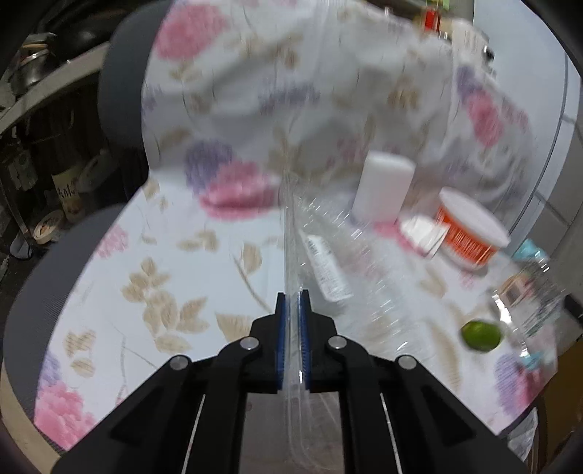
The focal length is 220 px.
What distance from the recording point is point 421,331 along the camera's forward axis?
17.5 cm

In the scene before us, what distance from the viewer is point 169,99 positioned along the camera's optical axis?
216mm

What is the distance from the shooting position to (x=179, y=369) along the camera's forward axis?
60mm

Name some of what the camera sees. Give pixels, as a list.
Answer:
- clear plastic tray [327, 255]

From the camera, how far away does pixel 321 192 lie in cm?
31.4

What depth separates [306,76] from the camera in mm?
209

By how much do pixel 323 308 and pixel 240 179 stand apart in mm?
205

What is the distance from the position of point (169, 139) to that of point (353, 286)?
0.299 m

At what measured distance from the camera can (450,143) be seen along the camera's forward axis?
265 mm

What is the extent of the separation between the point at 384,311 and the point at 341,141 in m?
0.211

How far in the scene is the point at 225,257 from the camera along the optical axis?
228 mm

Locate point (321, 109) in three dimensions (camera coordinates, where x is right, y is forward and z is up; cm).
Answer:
(3.7, 23.3, 16.4)

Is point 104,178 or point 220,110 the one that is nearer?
point 220,110

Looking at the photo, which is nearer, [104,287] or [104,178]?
[104,287]

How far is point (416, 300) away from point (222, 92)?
0.328 m

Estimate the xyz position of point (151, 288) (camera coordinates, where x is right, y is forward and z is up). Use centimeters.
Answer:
(-13.4, 18.3, -4.1)

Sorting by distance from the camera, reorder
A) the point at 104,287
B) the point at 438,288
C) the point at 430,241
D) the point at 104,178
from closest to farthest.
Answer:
the point at 104,287 < the point at 438,288 < the point at 430,241 < the point at 104,178

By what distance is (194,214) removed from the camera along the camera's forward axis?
277mm
